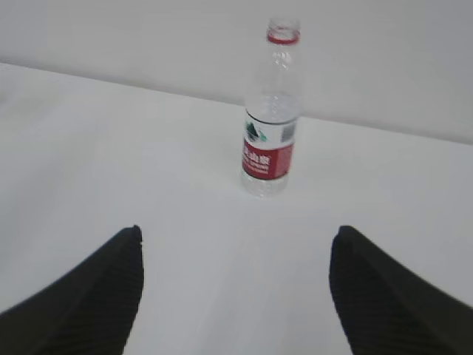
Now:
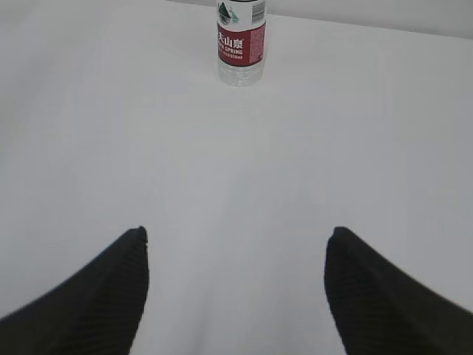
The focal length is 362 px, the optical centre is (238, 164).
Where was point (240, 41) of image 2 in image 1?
[267, 158]
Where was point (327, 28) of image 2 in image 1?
[354, 134]
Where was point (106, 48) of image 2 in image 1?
[129, 147]
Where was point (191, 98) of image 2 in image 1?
[211, 209]
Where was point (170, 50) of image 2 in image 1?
[193, 152]
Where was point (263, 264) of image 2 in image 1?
out of view
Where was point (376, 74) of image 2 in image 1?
[410, 191]
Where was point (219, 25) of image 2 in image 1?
[245, 141]
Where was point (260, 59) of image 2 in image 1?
[286, 173]
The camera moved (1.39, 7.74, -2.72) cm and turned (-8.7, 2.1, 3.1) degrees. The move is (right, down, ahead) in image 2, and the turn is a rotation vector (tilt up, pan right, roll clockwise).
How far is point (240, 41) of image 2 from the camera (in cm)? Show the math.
Same point in image 1: (267, 158)
Lens distortion: small
Without the rotation = (267, 158) rotated by (8.7, -2.1, -3.1) degrees = (252, 101)
Parallax in y = 101 - 41 = 60 px
Pixels from centre = 101 - 164 = -63 px
Depth = (focal length * move down - pixels from centre * move ahead) / parallax = (362 * 7.74 - (-63) * (-2.72)) / 60 = (2801.88 - 171.36) / 60 = 2630.52 / 60 = 43.8 cm
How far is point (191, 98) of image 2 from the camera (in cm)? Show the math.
Same point in image 1: (211, 209)
Lens distortion: small
Without the rotation = (211, 209) rotated by (8.7, -2.1, -3.1) degrees = (199, 156)
Parallax in y = 156 - 98 = 58 px
Pixels from centre = 156 - 164 = -8 px
Depth = (focal length * move down - pixels from centre * move ahead) / parallax = (362 * 7.74 - (-8) * (-2.72)) / 58 = (2801.88 - 21.76) / 58 = 2780.12 / 58 = 47.9 cm
